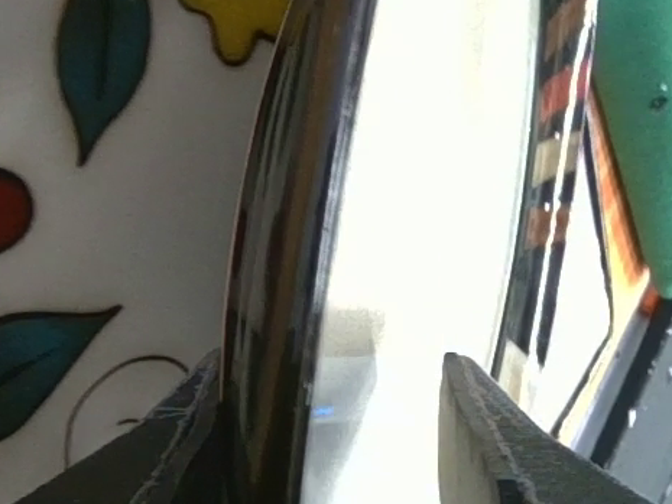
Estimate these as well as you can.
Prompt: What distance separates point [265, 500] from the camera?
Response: 10.0 cm

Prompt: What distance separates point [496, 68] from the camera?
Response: 19.1 cm

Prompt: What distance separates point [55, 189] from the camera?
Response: 14.7 cm

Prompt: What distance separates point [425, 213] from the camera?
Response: 17.3 cm

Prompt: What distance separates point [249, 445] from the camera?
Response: 10.2 cm

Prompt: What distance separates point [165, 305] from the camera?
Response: 17.0 cm

